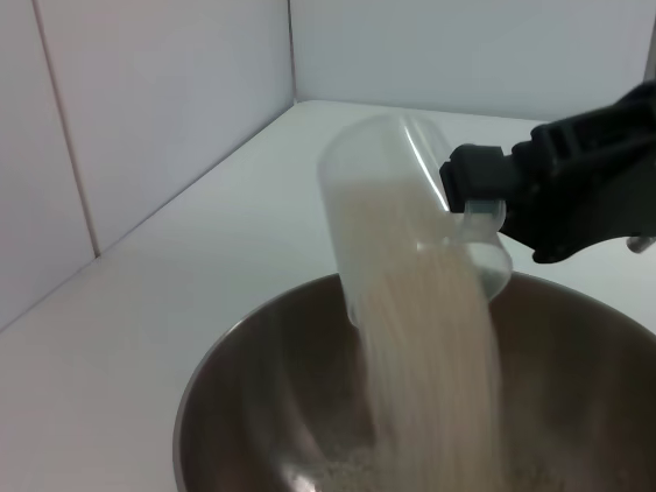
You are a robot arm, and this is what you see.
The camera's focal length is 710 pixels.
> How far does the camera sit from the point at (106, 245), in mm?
Approximately 592 mm.
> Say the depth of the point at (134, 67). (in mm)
It's roughly 591 mm from the lens.
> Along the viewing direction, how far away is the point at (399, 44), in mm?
824 mm or so.
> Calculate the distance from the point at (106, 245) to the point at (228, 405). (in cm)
I get 29.6 cm.
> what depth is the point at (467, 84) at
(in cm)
Around 82.0 cm.
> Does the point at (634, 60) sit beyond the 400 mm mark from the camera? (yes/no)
yes
